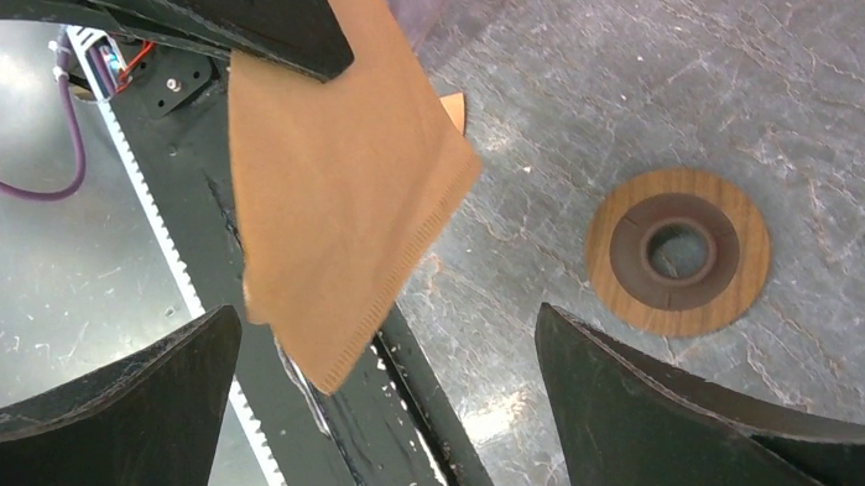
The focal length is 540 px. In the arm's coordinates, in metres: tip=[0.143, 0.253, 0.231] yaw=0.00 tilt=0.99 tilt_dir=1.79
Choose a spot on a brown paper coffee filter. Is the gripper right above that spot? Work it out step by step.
Brown paper coffee filter: at (357, 166)
Going straight down, the gripper lands at: (492, 302)
Offset right in the image ≈ -0.015 m
Offset up in the image ≈ 0.047 m
Image right, in the arm's axes = (cos(yaw), sin(yaw)) = (cos(0.00), sin(0.00)) = (1.000, 0.000)
Image up, in the arm's axes = (-sin(yaw), cos(yaw)) = (0.000, 1.000)
Move = offset right · image right + offset up · image up = -0.015 · (1.000, 0.000) + 0.047 · (0.000, 1.000) = (-0.015, 0.047) m
New position = tip + move = (0.143, 0.253) + (-0.015, 0.047) = (0.128, 0.300) m
Distance to move = √((-0.015)² + 0.047²) = 0.049 m
Lined up (within 0.02 m)? 0.049 ≥ 0.02, so no
